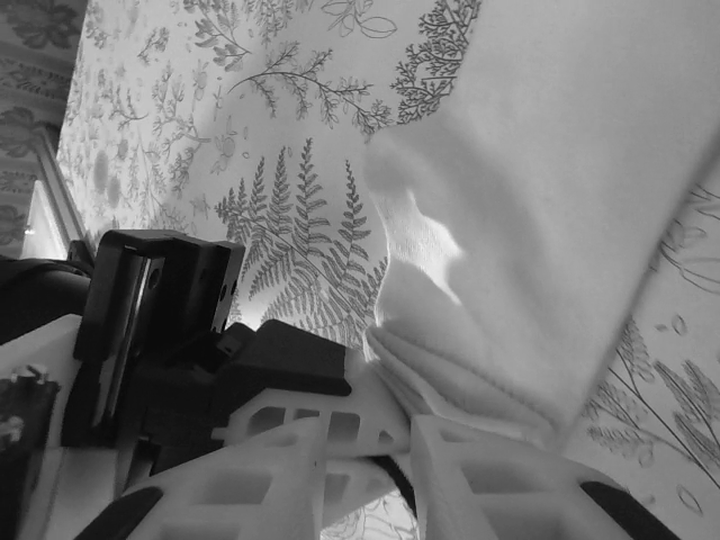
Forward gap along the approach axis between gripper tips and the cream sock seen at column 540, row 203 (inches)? 2.5 in
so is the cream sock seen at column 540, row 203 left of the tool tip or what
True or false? false
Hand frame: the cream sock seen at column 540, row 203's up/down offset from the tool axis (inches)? up 1.3 in
